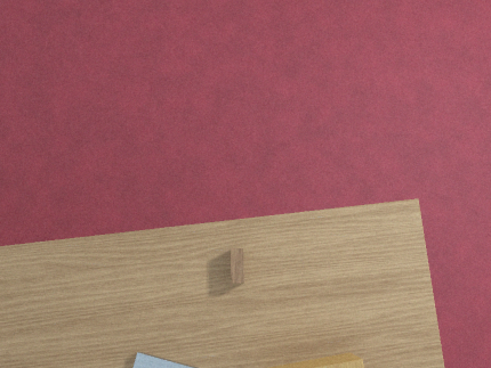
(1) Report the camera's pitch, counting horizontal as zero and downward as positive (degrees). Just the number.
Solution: 80
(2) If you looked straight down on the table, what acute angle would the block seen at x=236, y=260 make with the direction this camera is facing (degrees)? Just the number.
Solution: 6
